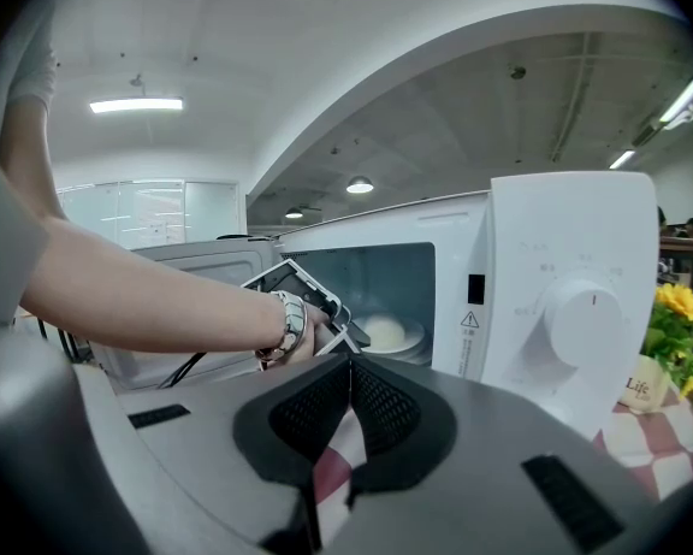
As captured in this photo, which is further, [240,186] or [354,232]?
[240,186]

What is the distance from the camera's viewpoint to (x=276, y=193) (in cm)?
458.4

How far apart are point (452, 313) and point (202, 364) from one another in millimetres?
383

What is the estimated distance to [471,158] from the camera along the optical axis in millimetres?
3319

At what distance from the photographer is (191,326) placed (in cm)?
10.1

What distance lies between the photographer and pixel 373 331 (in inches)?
11.67

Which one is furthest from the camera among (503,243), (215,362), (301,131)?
(301,131)

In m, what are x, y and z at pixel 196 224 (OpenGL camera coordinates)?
(-2.412, 0.820, -2.380)

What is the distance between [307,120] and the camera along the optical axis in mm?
1346

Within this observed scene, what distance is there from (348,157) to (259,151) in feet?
6.565

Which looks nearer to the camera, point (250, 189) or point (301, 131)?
point (301, 131)

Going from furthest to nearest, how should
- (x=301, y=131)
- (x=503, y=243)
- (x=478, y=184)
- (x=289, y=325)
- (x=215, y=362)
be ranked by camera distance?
(x=478, y=184) → (x=301, y=131) → (x=215, y=362) → (x=289, y=325) → (x=503, y=243)

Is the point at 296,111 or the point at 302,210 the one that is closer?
the point at 296,111

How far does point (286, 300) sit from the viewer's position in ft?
0.519

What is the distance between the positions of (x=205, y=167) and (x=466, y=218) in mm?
3658

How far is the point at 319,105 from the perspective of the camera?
1192 millimetres

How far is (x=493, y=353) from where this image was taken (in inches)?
3.42

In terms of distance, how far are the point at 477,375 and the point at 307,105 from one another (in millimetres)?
2160

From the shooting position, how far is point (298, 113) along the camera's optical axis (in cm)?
143.0

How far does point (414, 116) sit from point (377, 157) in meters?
1.338

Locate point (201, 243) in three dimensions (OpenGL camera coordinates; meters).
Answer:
(-0.232, 0.051, -0.245)

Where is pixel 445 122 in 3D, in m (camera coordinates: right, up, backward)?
(1.761, 2.770, -2.339)

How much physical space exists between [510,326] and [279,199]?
5.505 meters
